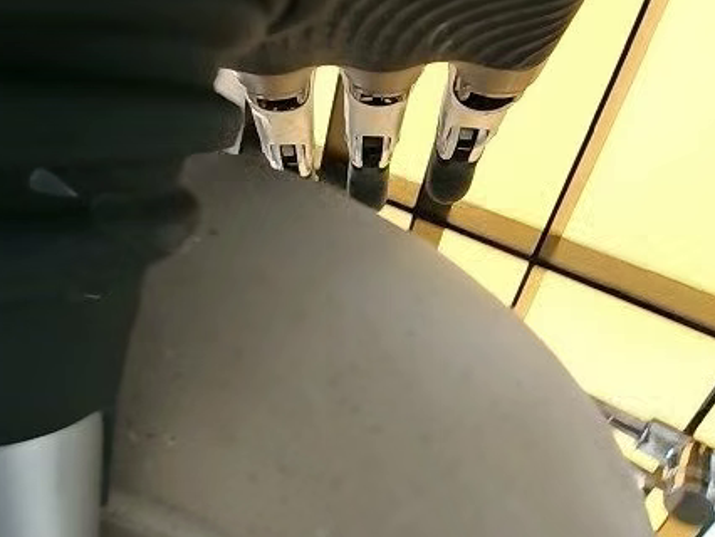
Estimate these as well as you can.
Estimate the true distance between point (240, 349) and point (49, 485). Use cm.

I get 3.7 cm.

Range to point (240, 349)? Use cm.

Somewhere near 8.9 cm.

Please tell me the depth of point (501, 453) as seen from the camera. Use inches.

About 3.9 in.

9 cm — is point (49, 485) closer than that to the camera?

Yes.

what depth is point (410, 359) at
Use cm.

I'd estimate 10.0 cm.

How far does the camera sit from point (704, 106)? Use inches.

Looks like 27.5 in.

